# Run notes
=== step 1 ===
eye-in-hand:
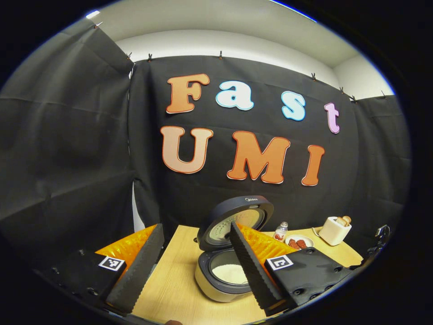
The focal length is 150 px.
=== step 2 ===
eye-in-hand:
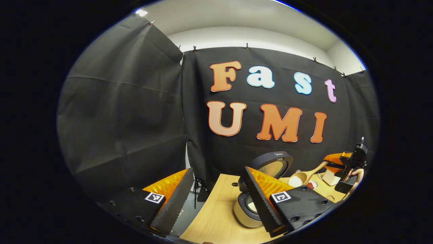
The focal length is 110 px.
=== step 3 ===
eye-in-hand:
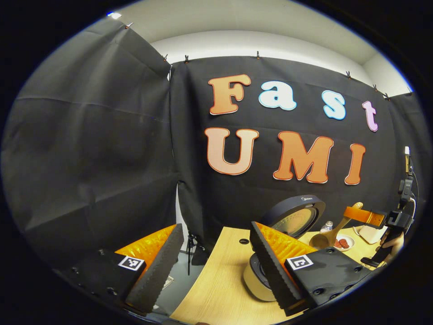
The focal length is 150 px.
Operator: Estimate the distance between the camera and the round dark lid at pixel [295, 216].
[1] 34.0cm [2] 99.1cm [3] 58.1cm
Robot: 1
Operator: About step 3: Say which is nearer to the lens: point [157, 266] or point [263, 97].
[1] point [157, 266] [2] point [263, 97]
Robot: 1
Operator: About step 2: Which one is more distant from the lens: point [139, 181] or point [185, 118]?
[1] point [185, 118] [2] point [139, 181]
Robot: 1
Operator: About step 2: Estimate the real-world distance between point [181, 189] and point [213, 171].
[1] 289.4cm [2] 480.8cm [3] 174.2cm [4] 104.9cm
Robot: 4
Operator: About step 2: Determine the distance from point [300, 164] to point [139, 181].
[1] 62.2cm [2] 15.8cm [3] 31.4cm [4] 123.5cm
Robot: 4
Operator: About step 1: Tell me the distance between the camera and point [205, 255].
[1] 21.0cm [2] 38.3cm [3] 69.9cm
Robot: 2
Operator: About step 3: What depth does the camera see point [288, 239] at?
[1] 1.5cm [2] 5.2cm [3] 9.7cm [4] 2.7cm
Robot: 3
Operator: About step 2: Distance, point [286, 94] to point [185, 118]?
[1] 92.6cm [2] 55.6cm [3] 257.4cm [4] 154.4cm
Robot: 1
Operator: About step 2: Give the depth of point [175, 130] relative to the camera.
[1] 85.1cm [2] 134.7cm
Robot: 1
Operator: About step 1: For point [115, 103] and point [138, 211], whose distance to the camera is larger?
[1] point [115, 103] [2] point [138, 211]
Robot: 2
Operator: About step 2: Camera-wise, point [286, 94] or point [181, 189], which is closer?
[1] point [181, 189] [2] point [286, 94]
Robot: 1
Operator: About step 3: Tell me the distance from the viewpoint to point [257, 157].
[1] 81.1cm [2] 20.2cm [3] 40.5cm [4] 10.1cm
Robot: 1
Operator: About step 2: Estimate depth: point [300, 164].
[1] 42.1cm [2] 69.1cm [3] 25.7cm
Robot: 2
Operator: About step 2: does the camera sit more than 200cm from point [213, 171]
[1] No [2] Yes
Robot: 1
